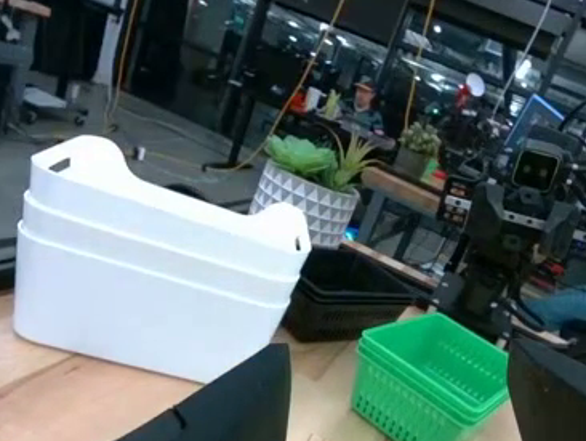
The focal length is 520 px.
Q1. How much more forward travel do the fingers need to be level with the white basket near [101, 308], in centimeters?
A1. About 23.5 centimeters.

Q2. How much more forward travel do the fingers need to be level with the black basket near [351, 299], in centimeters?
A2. About 39.1 centimeters.

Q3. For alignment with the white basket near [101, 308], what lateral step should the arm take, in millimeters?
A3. About 186 millimeters to the left, I think.

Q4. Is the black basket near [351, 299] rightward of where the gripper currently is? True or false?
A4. False

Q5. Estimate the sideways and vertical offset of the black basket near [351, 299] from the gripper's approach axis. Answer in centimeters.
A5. You'd move 1.1 centimeters to the left and 14.7 centimeters down.

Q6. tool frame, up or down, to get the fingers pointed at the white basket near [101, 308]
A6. In the end effector's frame, pointing straight at the white basket near [101, 308] requires the gripper to move down.

